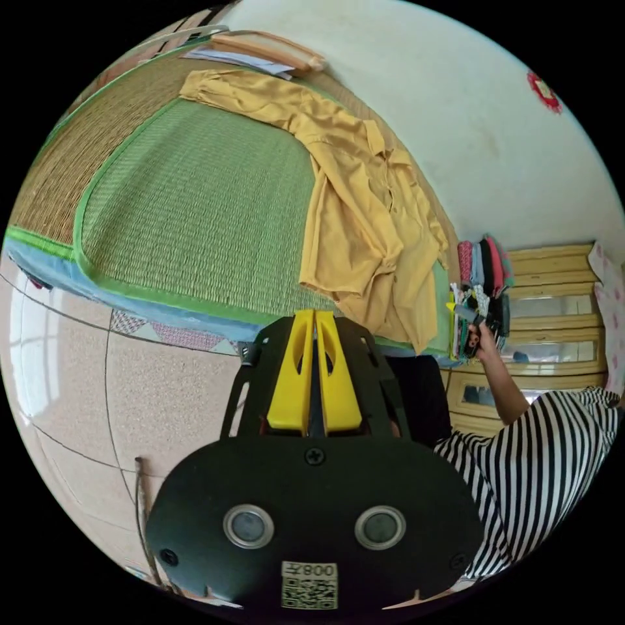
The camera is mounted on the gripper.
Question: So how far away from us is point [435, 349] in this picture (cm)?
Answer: 51.3 cm

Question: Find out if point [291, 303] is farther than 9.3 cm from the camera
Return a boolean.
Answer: True

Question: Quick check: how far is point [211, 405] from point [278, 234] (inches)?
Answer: 23.5 in

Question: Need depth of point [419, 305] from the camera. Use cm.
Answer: 42.2 cm

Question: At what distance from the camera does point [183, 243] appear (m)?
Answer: 0.128 m

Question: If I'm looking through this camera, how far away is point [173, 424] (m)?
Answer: 0.434 m

